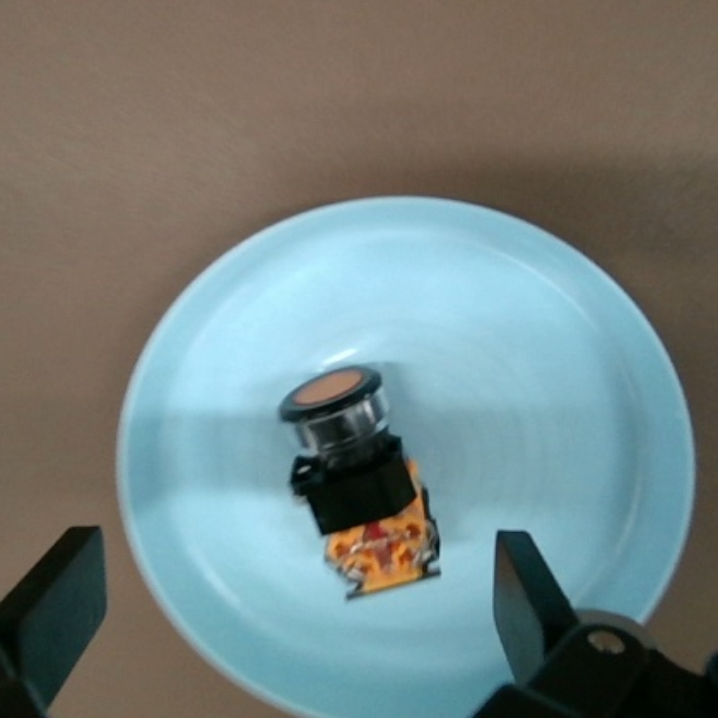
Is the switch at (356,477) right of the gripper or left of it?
right
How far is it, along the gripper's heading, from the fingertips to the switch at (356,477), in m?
about 0.035 m
